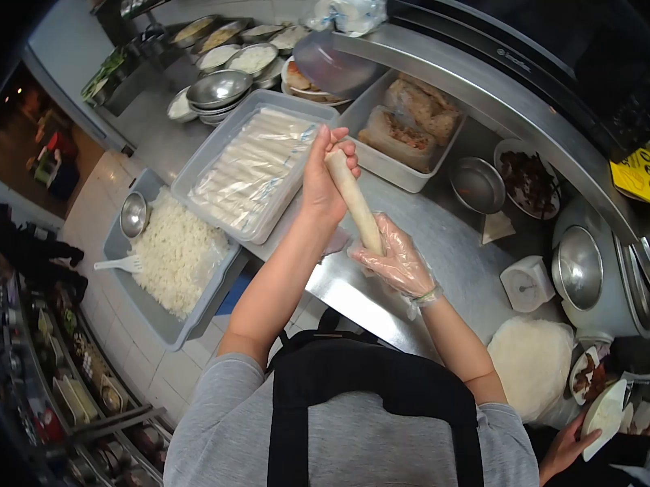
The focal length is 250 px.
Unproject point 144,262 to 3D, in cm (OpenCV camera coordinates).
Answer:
(-66.3, 6.2, 73.7)

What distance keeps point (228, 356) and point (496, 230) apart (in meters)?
0.591

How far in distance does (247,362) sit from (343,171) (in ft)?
0.840

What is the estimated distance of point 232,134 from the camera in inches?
22.11

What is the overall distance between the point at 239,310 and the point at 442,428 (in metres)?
0.279

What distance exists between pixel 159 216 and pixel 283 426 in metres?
0.858

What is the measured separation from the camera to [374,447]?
0.497ft

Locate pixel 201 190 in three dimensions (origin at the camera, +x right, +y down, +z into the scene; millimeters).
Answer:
(-290, -126, 526)

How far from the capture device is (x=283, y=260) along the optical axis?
0.989 ft

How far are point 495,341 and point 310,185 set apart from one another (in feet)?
1.637

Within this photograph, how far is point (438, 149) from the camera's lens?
56.6 cm

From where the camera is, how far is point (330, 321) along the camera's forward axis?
3.999ft

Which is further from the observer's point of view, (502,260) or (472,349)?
(502,260)

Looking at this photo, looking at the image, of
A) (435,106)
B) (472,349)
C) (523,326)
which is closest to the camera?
(472,349)

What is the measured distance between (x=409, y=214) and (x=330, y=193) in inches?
11.57

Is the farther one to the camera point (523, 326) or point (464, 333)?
point (523, 326)

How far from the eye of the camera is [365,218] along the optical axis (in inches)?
12.69

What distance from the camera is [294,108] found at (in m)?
0.595

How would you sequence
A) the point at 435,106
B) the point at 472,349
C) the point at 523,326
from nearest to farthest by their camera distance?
the point at 472,349, the point at 523,326, the point at 435,106

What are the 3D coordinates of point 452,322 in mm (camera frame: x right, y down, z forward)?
(176, 110, 302)

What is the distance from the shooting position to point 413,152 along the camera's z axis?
0.510m

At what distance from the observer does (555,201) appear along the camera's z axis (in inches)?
18.51
